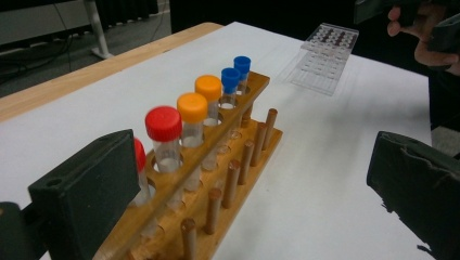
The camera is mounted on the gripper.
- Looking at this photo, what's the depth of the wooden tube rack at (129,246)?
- 13.1 cm.
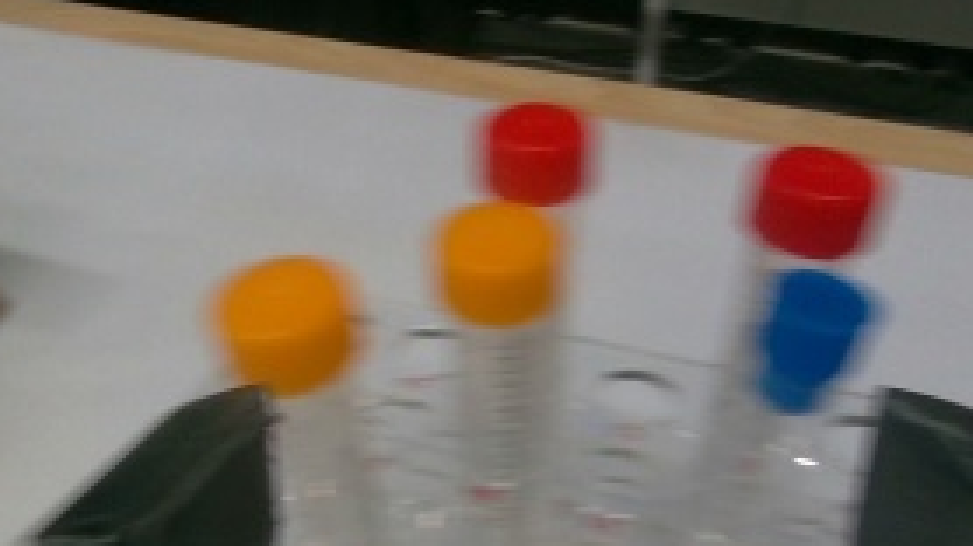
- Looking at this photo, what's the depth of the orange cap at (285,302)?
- 10.7 cm.
